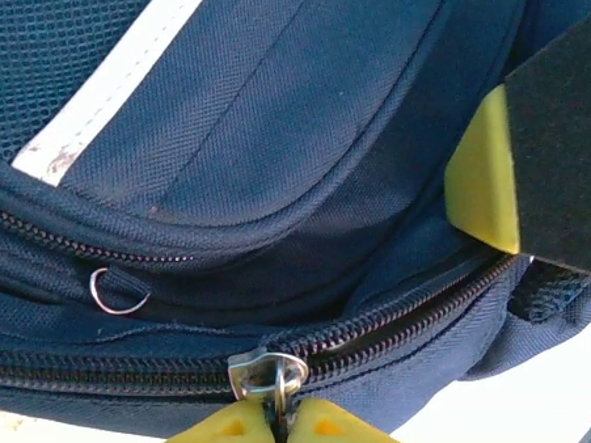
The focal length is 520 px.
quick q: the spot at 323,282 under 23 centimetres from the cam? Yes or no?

yes

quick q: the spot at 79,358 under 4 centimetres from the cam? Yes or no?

no

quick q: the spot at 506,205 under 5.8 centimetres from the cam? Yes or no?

no

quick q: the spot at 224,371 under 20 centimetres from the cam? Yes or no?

yes

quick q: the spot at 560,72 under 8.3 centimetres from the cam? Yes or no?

no

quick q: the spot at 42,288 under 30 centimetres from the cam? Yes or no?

yes

